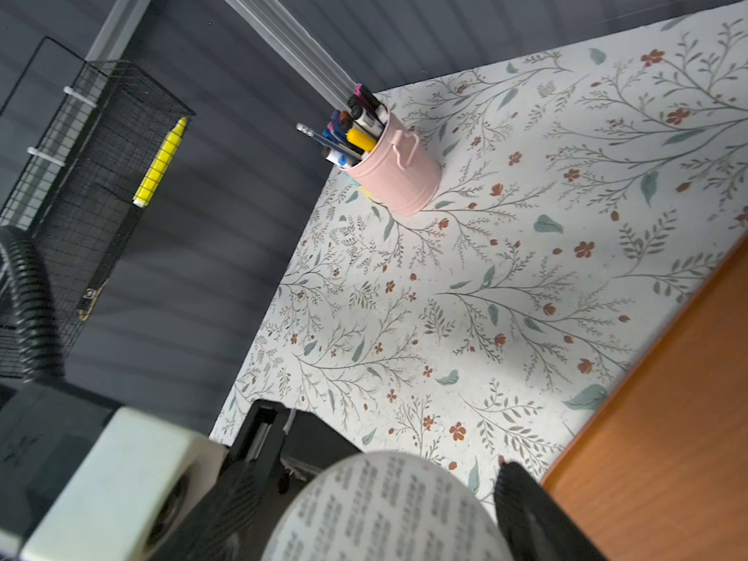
Would the gripper have to move left or right to meet the wooden tray at <730, 478>? Use a full sentence.
The wooden tray at <730, 478> lies to the gripper's right.
Identify whether the floral-printed table cover at <457, 327> is left or right of the gripper in the image. Use a full sentence.
To grasp the floral-printed table cover at <457, 327>, the jaws have to slide right.
How much more must the gripper move forward for its fingers to be level with the floral-printed table cover at <457, 327>? No need to be exact. Use a full sentence.
The approach-axis offset between the TCP and the floral-printed table cover at <457, 327> is 27 centimetres.
